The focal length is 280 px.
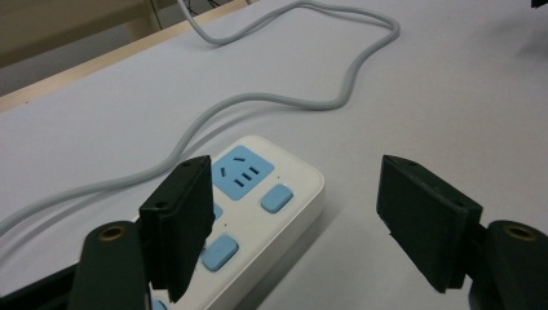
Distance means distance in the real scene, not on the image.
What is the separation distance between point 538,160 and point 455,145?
53mm

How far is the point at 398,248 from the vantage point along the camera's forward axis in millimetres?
166

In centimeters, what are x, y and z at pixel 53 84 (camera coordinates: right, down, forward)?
(-30.4, -9.8, 38.3)

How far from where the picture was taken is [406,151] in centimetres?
21.7

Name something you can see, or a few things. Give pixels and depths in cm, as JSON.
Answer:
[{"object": "power strip", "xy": [259, 194], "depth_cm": 16.4}]

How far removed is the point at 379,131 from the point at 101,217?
0.735 feet

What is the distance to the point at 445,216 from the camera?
2.71 inches

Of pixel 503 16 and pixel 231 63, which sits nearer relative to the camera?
pixel 231 63

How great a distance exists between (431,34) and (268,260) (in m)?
0.350

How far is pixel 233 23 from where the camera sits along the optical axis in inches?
16.57

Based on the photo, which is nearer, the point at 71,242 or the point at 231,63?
the point at 71,242

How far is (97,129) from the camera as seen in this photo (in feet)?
0.883

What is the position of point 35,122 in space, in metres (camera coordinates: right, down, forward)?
(-0.246, -0.034, 0.287)

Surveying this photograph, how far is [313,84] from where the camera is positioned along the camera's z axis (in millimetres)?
292

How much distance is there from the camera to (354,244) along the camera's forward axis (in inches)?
6.69

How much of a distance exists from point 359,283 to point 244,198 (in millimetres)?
80

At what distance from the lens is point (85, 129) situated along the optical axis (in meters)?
0.271

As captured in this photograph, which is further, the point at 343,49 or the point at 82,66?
the point at 82,66
